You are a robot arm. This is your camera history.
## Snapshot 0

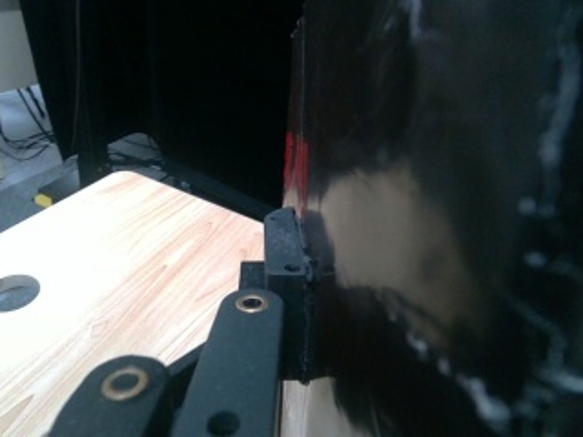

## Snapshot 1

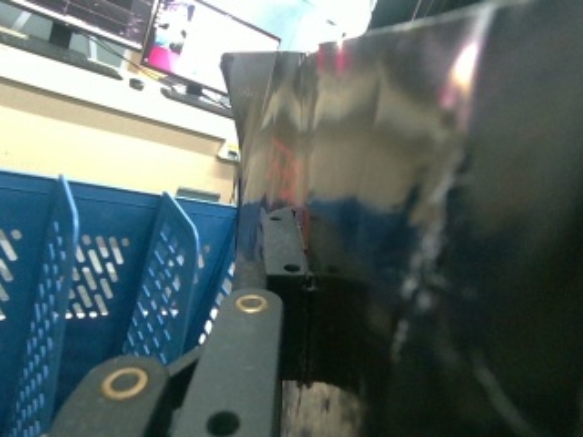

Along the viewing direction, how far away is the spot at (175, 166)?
64.7 in
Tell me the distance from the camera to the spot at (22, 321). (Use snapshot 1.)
12.1 in
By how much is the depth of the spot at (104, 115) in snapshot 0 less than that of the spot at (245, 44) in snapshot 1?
21.3 in
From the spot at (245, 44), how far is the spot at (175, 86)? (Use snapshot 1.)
16.0 in
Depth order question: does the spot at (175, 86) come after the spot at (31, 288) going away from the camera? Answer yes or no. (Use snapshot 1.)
Yes
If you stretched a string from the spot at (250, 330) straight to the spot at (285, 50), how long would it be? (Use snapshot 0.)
48.5 in
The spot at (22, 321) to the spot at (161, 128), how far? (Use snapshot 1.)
52.6 in
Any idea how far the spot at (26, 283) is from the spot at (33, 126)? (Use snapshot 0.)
65.7 in
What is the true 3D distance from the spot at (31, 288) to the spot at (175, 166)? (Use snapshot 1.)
55.2 in
